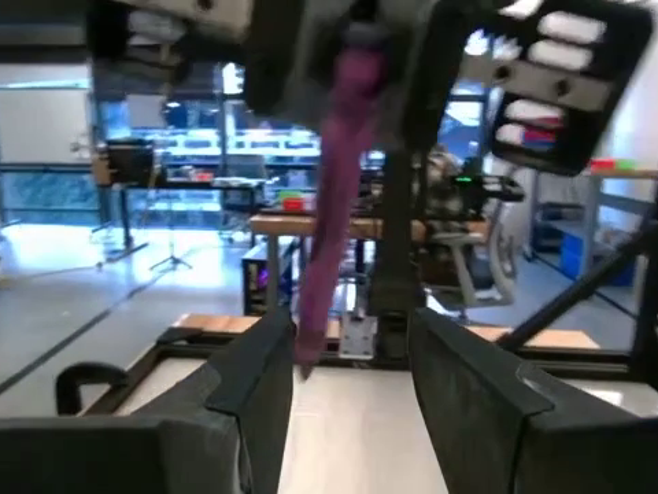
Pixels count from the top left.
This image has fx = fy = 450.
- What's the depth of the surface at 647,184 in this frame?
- ~3.399 metres
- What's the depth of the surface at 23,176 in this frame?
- ~4.082 metres
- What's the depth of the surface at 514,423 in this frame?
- ~0.061 metres
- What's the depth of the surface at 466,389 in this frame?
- ~0.075 metres
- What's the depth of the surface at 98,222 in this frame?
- ~4.175 metres
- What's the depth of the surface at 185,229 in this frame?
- ~4.178 metres
